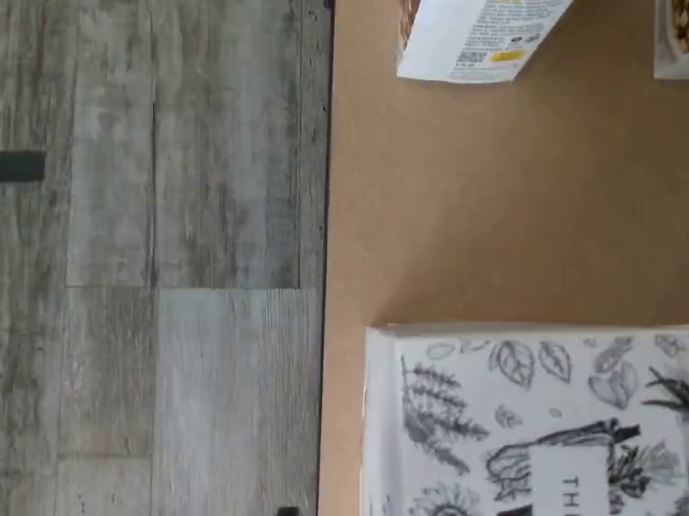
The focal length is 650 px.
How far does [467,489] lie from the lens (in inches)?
4.96

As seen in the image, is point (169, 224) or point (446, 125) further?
point (169, 224)

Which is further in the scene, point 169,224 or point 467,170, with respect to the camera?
point 169,224

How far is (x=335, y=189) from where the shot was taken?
31.8cm

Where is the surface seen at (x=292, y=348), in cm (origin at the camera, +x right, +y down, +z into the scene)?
(-3.6, 4.7, 38.3)

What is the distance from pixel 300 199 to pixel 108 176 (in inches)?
4.50

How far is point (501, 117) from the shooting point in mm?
321

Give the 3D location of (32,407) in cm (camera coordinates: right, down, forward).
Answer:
(-18.3, 7.9, 37.4)

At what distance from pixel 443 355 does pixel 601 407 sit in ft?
0.104

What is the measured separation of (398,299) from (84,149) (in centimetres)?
21.4

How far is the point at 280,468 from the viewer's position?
377 mm

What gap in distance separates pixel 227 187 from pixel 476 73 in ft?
0.535

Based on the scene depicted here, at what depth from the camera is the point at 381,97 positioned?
1.053 ft

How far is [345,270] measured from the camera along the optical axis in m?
0.315

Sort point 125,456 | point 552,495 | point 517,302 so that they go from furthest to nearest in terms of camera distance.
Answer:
point 125,456
point 517,302
point 552,495

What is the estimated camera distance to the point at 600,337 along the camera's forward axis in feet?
0.427

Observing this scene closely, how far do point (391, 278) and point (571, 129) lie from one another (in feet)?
0.379

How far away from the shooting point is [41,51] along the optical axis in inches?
15.44

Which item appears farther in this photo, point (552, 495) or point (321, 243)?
point (321, 243)

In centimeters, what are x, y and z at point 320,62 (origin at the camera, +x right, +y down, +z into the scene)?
(-2.0, -12.7, 39.8)

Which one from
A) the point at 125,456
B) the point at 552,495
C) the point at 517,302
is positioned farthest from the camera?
the point at 125,456

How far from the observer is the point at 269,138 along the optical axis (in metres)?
0.393
